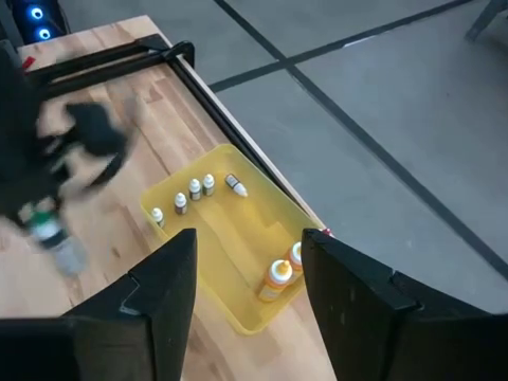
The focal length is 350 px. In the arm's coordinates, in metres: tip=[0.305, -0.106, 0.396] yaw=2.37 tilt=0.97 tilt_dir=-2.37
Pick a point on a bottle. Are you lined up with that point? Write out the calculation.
Bottle: pixel (59, 242)
Going straight down, the gripper lands at: (218, 380)
Error right in the picture ≈ -0.169 m
Error up in the picture ≈ 0.106 m
Picture right, in the arm's axes = (cos(yaw), sin(yaw)) = (cos(2.37), sin(2.37)) = (-0.717, 0.697)
Picture up, in the arm's axes = (-sin(yaw), cos(yaw)) = (-0.697, -0.717)
Move = error right × picture right + error up × picture up = -0.169 × (-0.717, 0.697) + 0.106 × (-0.697, -0.717) = (0.047, -0.194) m
Goal = tip + move = (0.305, -0.106) + (0.047, -0.194) = (0.352, -0.300) m
Length of the move = √(0.047² + (-0.194)²) = 0.200 m
Lined up (within 0.02 m)? 0.200 ≥ 0.02, so no
